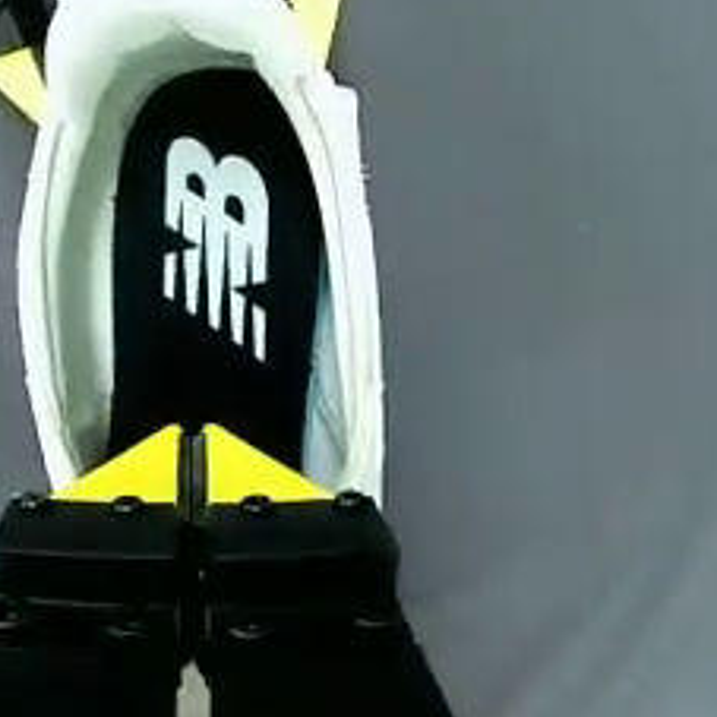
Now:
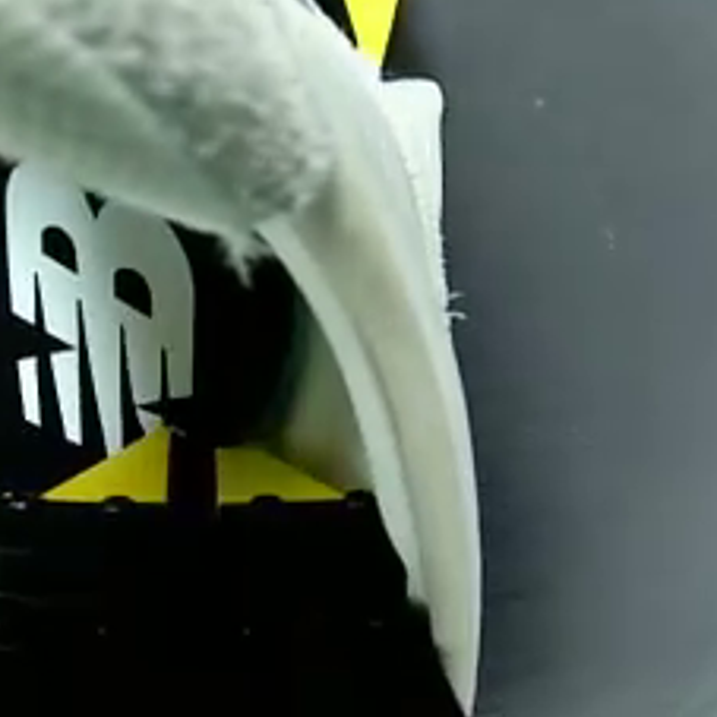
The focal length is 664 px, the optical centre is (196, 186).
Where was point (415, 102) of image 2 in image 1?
[342, 102]
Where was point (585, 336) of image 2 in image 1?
[460, 242]
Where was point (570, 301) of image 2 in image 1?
[447, 220]
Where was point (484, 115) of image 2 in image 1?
[384, 110]
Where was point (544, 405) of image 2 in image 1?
[440, 289]
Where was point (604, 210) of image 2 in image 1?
[463, 163]
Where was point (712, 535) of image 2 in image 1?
[585, 392]
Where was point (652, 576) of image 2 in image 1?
[544, 425]
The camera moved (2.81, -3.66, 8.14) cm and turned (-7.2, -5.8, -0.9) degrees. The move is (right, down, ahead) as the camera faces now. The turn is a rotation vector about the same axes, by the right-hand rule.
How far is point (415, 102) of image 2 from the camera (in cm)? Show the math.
Match in image 1: (342, 102)
Lens distortion: too large to triangulate
Depth ≈ 11.9 cm
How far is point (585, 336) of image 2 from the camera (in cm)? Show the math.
Match in image 1: (460, 242)
Lens distortion: too large to triangulate
Depth ≈ 11.8 cm
